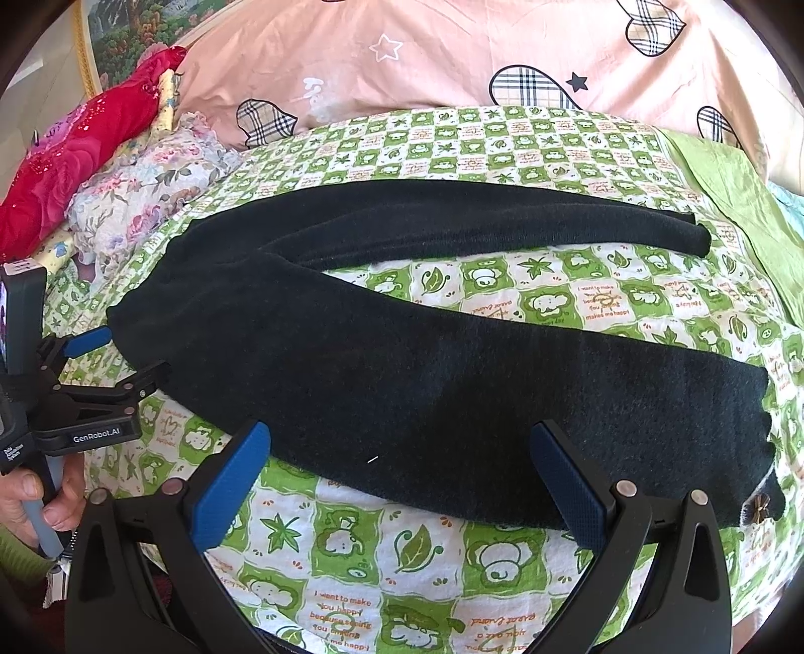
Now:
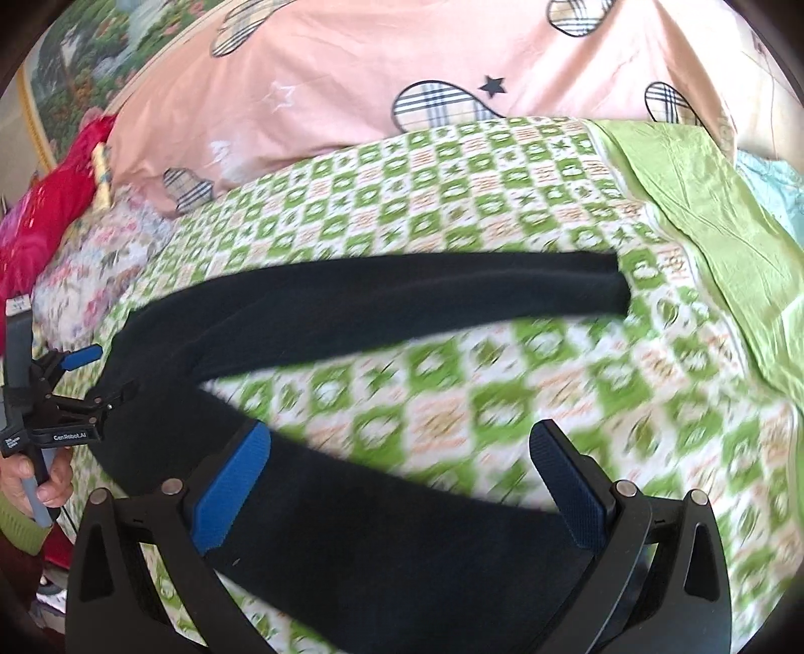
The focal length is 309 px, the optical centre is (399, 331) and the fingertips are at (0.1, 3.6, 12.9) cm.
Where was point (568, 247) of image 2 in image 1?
[655, 207]
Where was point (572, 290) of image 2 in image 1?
[675, 227]
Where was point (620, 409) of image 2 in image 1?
[718, 309]
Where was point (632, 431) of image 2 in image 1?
[730, 322]
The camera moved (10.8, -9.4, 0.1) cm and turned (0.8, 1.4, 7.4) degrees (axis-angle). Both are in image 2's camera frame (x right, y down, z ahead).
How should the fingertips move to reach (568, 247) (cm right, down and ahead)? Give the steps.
Match in image 1: (655, 207)
Lens distortion: too large to triangulate
Depth by eye ≈ 24.9 cm
Right of the camera ≈ 15.7 cm
Down from the camera ≈ -7.8 cm
From the fingertips = (right, down, depth) − fingertips = (15.7, -7.8, 24.9) − (0.1, 3.6, 12.9) = (15.6, -11.4, 12.0) cm
Between the fingers? no
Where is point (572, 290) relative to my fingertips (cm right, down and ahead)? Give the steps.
Match in image 1: (675, 227)
Lens distortion: too large to triangulate
Depth by eye ≈ 19.4 cm
Right of the camera ≈ 12.4 cm
Down from the camera ≈ -2.9 cm
From the fingertips = (right, down, depth) − fingertips = (12.4, -2.9, 19.4) − (0.1, 3.6, 12.9) = (12.3, -6.5, 6.5) cm
Between the fingers? no
